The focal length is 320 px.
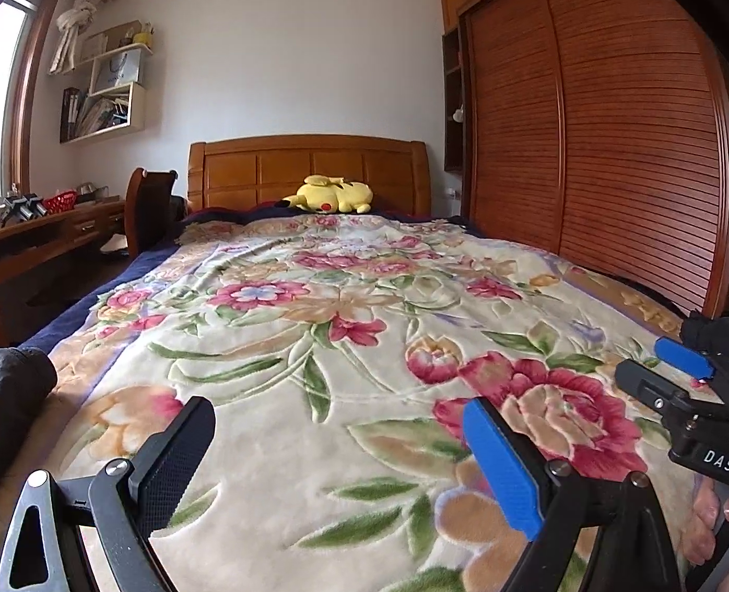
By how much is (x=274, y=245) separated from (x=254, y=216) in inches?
18.59

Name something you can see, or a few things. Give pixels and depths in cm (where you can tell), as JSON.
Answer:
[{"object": "yellow plush toy", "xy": [330, 195], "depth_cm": 159.4}, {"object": "floral blanket", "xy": [325, 339], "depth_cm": 47.0}, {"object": "desk", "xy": [33, 240]}, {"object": "slatted wooden wardrobe", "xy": [606, 136]}, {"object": "wooden headboard", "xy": [304, 169], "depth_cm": 169.8}]

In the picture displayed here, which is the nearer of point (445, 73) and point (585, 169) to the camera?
point (585, 169)

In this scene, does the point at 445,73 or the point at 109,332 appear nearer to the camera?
the point at 109,332

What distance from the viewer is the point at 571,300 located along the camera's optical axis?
626 millimetres

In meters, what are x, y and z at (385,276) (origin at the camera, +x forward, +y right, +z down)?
(0.784, 0.052, -0.048)

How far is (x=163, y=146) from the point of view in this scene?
1.47 metres

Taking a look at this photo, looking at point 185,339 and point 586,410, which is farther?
point 185,339

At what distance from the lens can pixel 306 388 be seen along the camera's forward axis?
1.172 feet

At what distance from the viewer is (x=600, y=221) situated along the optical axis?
0.89 meters

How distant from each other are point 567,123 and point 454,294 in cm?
93.4

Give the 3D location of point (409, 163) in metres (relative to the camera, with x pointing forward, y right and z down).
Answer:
(1.855, 0.287, -0.818)

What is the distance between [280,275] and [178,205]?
1.14 m

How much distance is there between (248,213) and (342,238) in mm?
549

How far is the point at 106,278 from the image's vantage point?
0.93 meters

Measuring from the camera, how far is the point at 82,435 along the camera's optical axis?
0.21 meters

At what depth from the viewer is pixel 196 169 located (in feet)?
5.01

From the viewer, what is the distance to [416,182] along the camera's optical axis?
1887 millimetres
